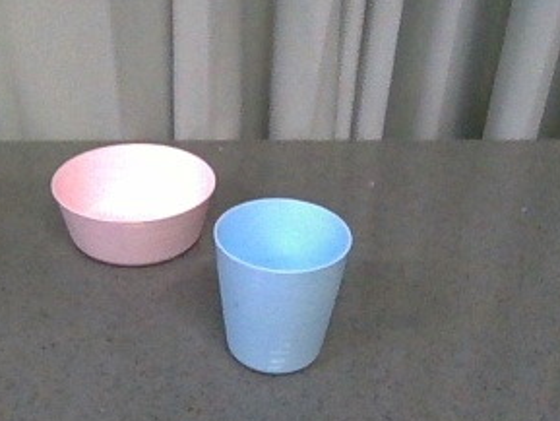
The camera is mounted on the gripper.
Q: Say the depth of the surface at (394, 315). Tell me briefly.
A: The surface at (394, 315) appears at a camera distance of 52.2 centimetres.
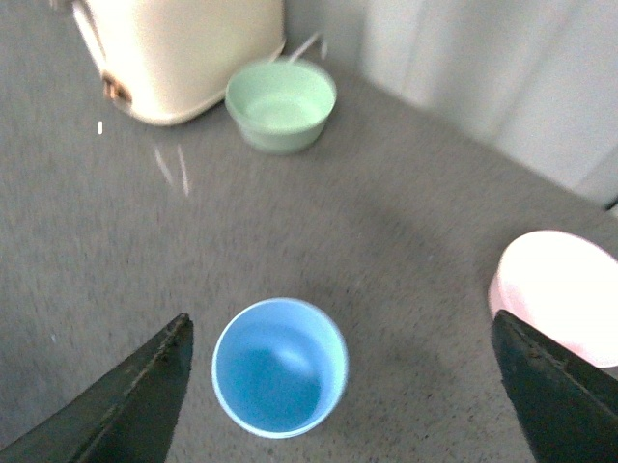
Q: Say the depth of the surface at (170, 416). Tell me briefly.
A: The surface at (170, 416) appears at a camera distance of 8.7 centimetres.
